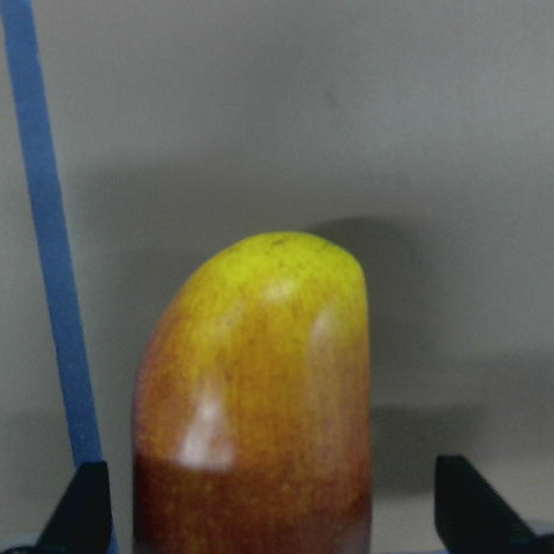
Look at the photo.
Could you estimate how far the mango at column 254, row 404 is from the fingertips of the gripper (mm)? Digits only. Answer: 53
